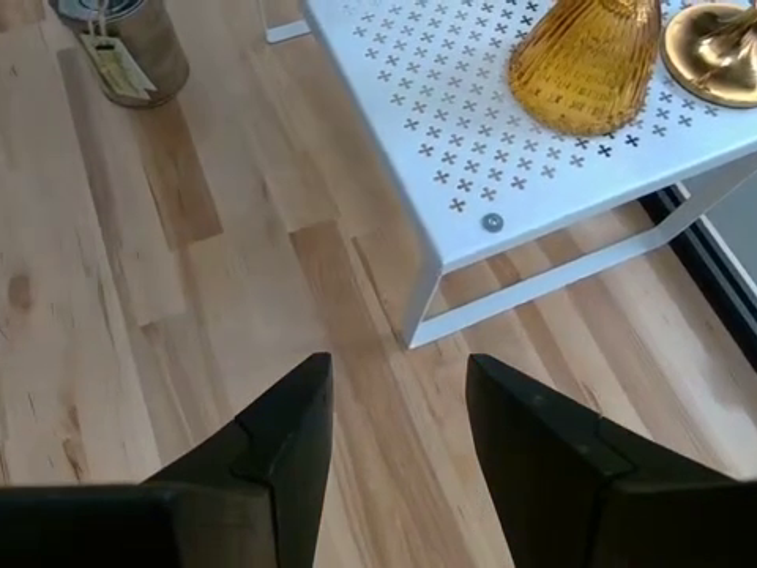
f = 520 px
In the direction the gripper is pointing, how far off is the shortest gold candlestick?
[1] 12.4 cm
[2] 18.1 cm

[2] 18.1 cm

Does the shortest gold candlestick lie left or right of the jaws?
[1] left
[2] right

[2] right

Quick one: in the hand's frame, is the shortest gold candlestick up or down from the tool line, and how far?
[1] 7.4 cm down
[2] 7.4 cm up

[2] 7.4 cm up

